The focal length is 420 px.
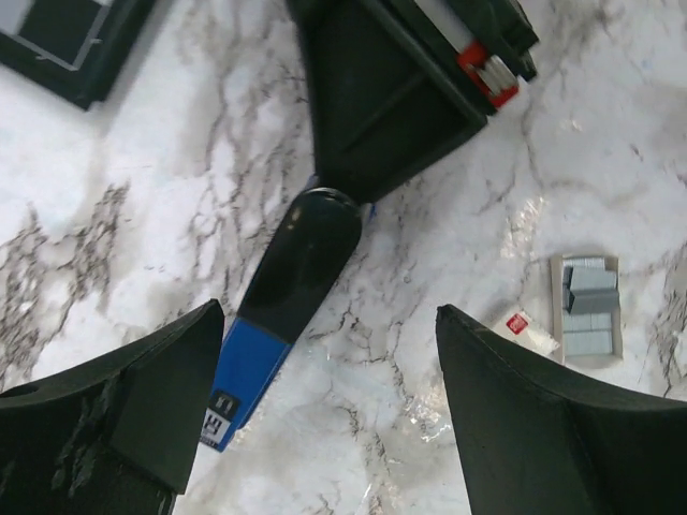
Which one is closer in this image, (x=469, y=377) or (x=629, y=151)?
(x=469, y=377)

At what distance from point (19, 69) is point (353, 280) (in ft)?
0.661

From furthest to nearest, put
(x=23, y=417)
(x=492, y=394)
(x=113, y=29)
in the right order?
(x=113, y=29), (x=492, y=394), (x=23, y=417)

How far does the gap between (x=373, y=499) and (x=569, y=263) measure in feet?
0.543

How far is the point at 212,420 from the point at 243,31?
19.9 cm

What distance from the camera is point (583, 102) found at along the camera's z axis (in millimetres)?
220

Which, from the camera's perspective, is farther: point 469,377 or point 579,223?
point 579,223

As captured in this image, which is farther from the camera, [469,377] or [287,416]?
[287,416]

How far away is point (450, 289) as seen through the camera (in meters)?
0.226

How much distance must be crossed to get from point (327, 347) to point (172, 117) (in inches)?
5.99

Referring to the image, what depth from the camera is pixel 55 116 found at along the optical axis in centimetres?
23.2

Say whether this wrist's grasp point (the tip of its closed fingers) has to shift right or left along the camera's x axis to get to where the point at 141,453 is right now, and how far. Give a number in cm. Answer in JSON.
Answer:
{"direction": "left", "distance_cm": 3.9}

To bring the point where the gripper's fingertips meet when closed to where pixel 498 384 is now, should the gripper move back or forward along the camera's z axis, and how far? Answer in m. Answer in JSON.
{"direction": "back", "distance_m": 0.059}

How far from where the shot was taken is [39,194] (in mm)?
234

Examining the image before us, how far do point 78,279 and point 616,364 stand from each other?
0.299 meters

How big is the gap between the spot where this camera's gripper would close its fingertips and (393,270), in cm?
8.5

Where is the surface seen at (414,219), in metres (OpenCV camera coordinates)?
(0.037, -0.023, 0.225)

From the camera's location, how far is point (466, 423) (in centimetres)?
11.5

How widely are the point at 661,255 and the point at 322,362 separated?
190 millimetres

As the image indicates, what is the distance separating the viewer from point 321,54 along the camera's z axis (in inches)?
5.31

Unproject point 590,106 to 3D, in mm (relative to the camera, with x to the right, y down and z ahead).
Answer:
(129, -82, 219)

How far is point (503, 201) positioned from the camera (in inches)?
8.78

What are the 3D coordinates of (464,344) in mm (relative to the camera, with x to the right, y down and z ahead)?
(33, 23, 116)

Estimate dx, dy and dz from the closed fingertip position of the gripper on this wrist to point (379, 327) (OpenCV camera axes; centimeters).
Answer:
(2.4, 1.7, 7.9)

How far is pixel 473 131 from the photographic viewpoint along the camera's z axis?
0.126m

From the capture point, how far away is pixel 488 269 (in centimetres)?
22.5

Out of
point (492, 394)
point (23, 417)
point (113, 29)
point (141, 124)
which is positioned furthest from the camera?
point (141, 124)
